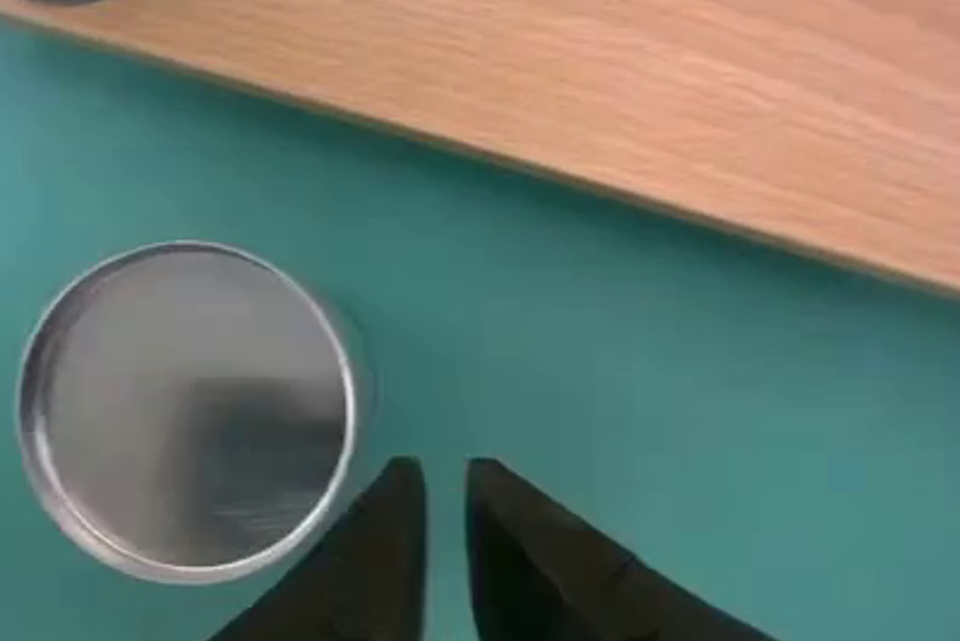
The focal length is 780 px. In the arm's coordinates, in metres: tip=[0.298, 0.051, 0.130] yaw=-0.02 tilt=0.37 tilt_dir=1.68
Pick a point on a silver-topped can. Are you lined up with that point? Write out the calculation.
Silver-topped can: at (188, 406)
Where the gripper would land: (431, 425)
Gap right in the picture ≈ -0.048 m
Gap up in the picture ≈ 0.011 m
Picture right, in the arm's axes = (cos(yaw), sin(yaw)) = (cos(-0.02), sin(-0.02)) = (1.000, -0.020)
Picture up, in the arm's axes = (-sin(yaw), cos(yaw)) = (0.020, 1.000)
Move = gap right · picture right + gap up · picture up = -0.048 · (1.000, -0.020) + 0.011 · (0.020, 1.000) = (-0.048, 0.012) m
Goal = tip + move = (0.298, 0.051) + (-0.048, 0.012) = (0.250, 0.063) m
Length of the move = √((-0.048)² + 0.012²) = 0.049 m
Lined up (within 0.02 m)? 0.049 ≥ 0.02, so no
